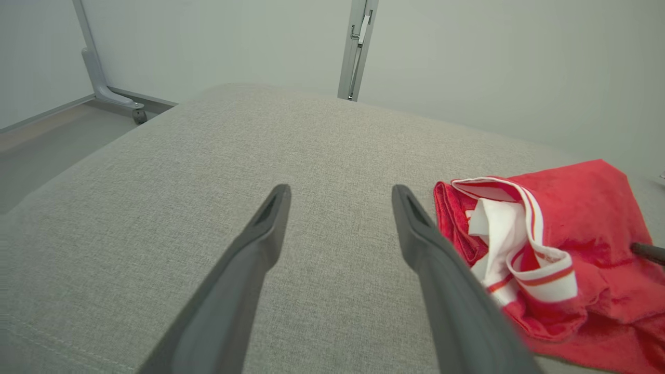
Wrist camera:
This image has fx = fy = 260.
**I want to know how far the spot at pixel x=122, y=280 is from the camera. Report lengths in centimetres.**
The camera is 17.6 centimetres from the spot at pixel x=122, y=280.

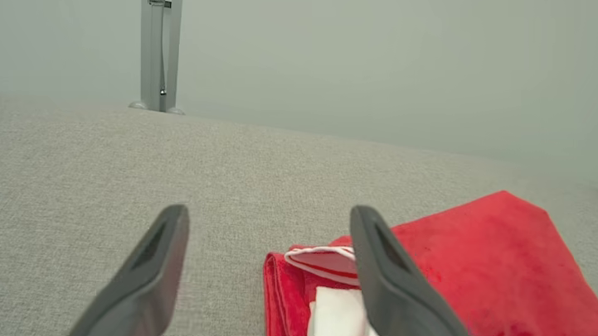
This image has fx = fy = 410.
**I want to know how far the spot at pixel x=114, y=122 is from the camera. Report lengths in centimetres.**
The camera is 38.8 centimetres from the spot at pixel x=114, y=122.

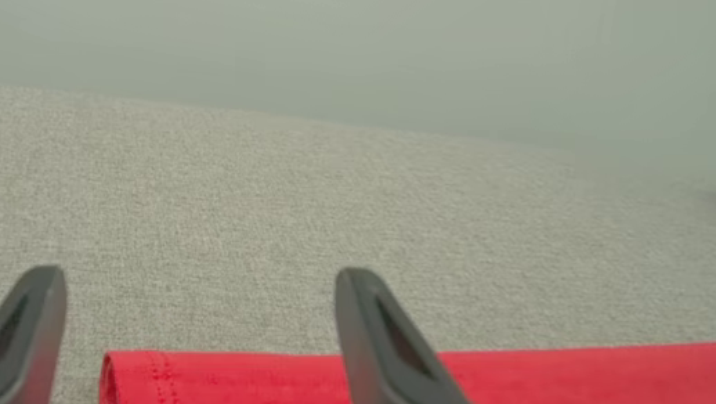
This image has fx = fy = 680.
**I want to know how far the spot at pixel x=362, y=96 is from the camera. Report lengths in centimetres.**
The camera is 76.5 centimetres from the spot at pixel x=362, y=96.

